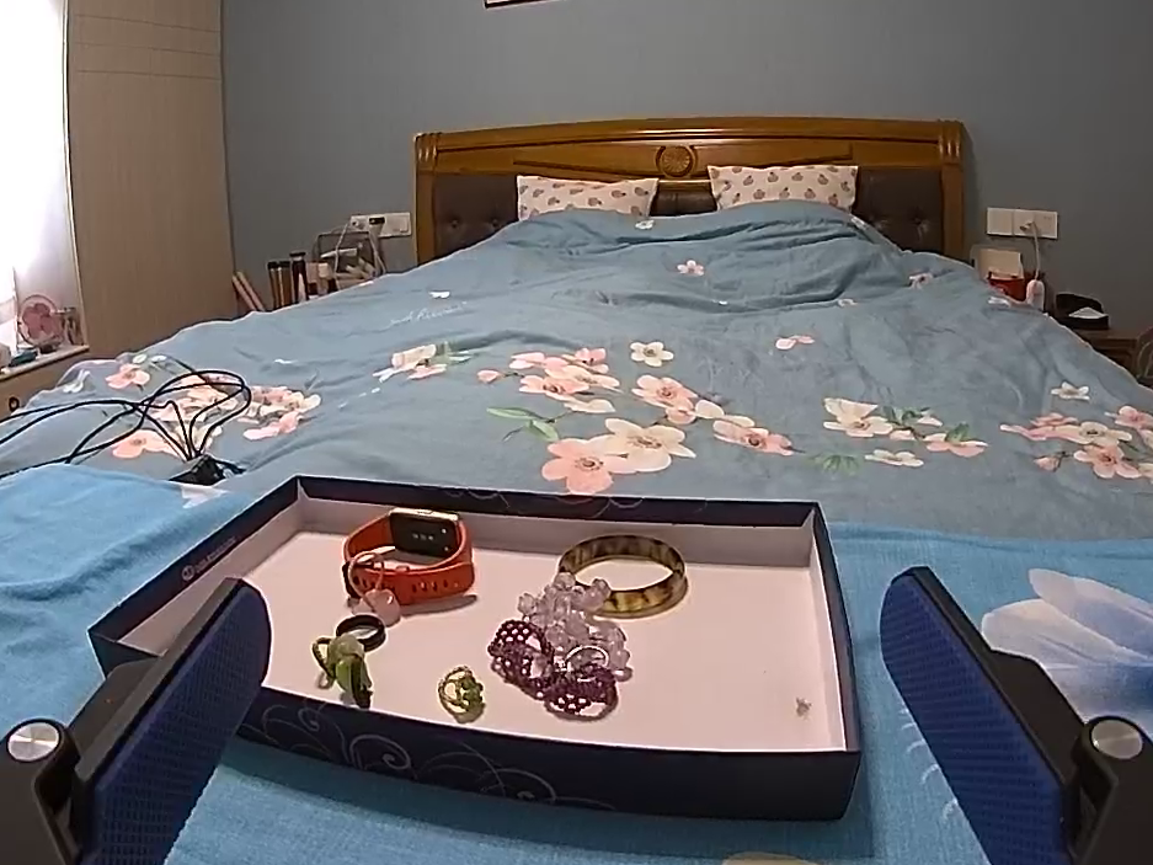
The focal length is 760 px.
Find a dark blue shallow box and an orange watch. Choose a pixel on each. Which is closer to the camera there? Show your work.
Dark blue shallow box: at (735, 719), depth ~ 25.6 cm
Orange watch: at (433, 535), depth ~ 38.5 cm
Comparison: 25.6 < 38.5
Closer to the camera: dark blue shallow box
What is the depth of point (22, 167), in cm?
210.4
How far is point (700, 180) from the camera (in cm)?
219.8
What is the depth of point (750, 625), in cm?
31.6
